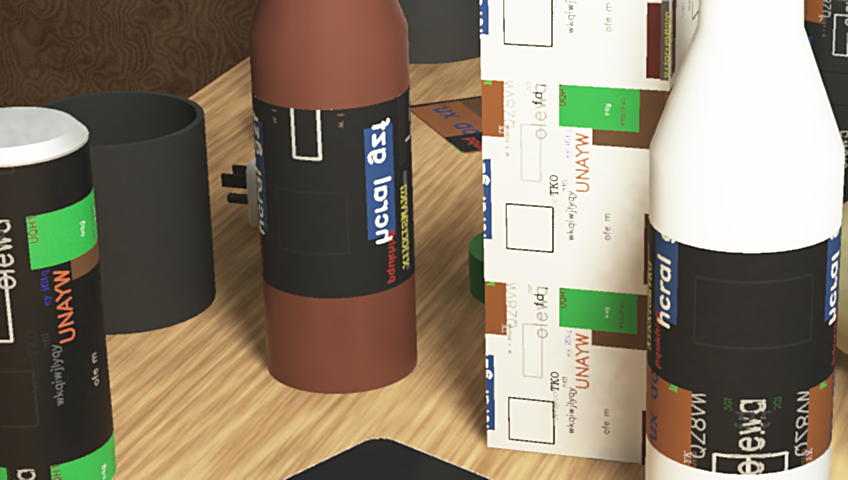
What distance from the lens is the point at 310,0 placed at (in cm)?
79.1

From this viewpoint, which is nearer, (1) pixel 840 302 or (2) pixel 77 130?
(2) pixel 77 130

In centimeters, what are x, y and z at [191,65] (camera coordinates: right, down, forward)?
(-23.3, -17.5, 217.8)

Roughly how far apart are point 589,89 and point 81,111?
289mm

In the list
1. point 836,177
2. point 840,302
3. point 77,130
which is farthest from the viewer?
point 840,302

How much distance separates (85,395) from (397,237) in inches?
5.75

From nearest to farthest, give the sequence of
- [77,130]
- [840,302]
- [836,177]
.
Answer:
[836,177], [77,130], [840,302]

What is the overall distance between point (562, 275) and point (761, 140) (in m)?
0.131

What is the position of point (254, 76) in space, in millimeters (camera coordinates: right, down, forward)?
(-63, -61, 814)

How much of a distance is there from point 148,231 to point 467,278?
146mm

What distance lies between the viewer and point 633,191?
74.2 cm

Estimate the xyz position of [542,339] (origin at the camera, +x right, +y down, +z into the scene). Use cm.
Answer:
(4.2, 3.5, 77.2)

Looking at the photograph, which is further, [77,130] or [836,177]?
[77,130]

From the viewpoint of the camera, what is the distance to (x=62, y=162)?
71.4 centimetres

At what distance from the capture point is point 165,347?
0.887 metres

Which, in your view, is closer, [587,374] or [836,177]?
[836,177]

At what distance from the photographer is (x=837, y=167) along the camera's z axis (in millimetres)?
661

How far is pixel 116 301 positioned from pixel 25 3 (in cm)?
137.7

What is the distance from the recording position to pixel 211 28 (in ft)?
7.073

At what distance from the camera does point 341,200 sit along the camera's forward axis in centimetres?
81.2

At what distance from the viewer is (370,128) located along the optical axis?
806mm

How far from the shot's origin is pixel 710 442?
2.238ft

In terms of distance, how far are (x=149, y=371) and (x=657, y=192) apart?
0.897 ft
